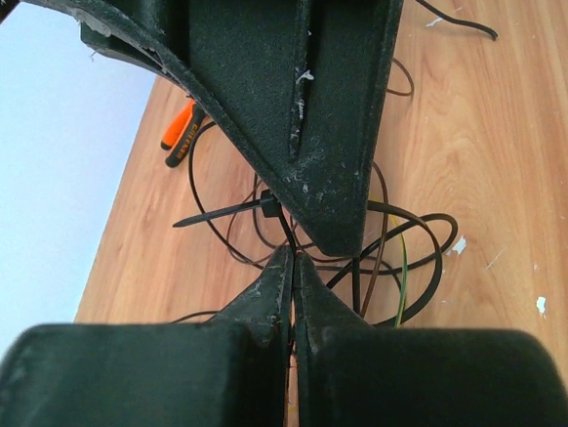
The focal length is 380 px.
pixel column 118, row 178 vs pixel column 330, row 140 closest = pixel column 330, row 140
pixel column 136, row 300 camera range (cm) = 41.7
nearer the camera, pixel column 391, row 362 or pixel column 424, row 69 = pixel column 391, row 362
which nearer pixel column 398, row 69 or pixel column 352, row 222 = pixel column 352, row 222
